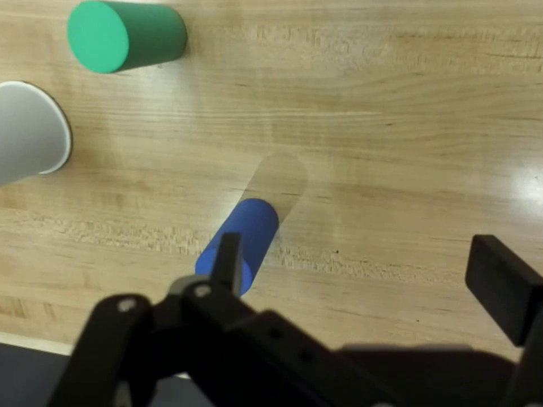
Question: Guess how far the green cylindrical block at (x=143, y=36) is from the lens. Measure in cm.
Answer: About 22.9 centimeters.

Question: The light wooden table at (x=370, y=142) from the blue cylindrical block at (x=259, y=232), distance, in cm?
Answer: About 9.7 centimeters.

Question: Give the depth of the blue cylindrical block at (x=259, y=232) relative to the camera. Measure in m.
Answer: About 0.281 meters.

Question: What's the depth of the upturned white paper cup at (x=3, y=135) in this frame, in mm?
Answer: About 284 millimeters.

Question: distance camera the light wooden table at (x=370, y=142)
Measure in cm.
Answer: About 28.0 centimeters.

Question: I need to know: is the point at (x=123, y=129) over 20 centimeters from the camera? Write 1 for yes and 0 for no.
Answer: 1

